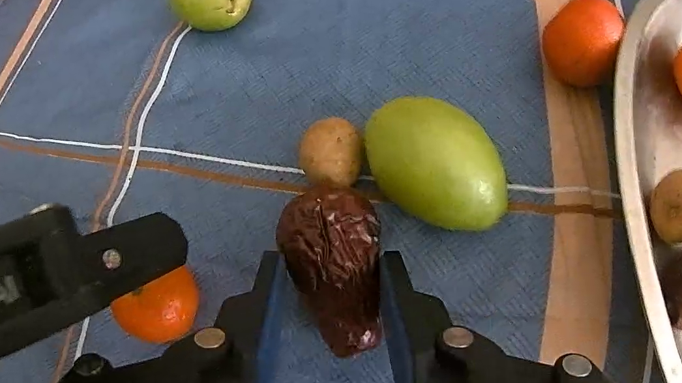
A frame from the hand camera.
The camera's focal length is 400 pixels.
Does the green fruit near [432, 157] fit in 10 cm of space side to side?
yes
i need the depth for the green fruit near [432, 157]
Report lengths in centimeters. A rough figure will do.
~12 cm
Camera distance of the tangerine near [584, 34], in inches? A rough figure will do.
~5 in
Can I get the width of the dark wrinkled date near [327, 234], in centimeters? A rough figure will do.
~3 cm
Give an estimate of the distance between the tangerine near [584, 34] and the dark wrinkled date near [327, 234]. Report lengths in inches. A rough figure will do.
~5 in
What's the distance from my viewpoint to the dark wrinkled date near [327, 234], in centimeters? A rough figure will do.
~11 cm
